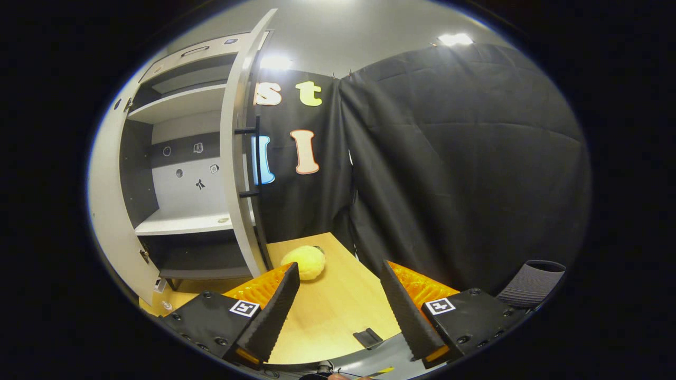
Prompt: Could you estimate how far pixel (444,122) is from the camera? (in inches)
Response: That's 22.6 inches.

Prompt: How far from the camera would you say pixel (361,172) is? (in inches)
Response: Close to 40.8 inches.

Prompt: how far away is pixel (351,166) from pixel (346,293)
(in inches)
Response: Best guess: 34.8 inches.

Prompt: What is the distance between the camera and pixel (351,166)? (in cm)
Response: I'd estimate 113.6 centimeters.

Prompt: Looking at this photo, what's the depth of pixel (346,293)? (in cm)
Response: Its depth is about 51.4 centimeters.

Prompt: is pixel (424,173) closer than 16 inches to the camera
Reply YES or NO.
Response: NO

